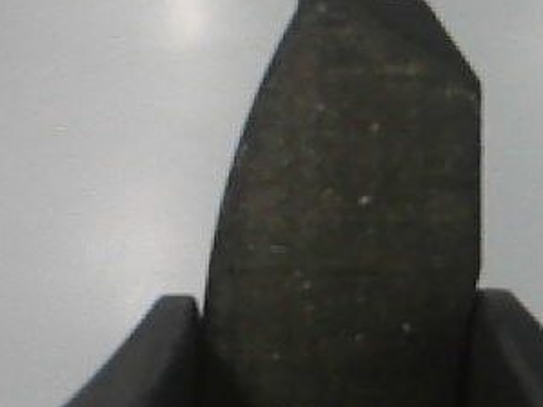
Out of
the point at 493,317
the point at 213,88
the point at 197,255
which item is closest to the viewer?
the point at 493,317

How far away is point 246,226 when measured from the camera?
158 millimetres

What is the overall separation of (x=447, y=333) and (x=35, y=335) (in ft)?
4.238

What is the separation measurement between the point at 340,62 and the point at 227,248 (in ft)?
0.127

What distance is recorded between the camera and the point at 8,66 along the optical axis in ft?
6.193

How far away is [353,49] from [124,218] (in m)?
1.411

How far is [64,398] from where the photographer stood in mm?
1301

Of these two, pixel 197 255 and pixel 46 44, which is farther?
pixel 46 44

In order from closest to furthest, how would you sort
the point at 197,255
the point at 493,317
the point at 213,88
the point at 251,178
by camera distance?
the point at 493,317 → the point at 251,178 → the point at 197,255 → the point at 213,88

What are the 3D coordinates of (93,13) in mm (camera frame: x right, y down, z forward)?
(-400, -428, 2027)

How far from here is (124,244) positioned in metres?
1.505

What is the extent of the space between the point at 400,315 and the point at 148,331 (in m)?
0.068

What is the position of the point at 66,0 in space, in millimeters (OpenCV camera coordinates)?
(-470, -466, 2073)

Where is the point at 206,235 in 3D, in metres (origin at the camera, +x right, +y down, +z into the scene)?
(-0.108, 0.052, 1.509)

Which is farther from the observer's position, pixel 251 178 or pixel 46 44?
pixel 46 44

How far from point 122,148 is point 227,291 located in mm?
1544

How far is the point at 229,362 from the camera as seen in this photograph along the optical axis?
0.167 meters

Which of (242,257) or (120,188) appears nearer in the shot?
(242,257)

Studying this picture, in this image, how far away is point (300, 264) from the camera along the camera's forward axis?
16.3 centimetres

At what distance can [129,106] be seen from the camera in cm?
177.2

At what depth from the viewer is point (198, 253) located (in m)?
1.480

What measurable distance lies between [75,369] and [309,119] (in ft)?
4.063

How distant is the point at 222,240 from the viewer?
15.7 centimetres
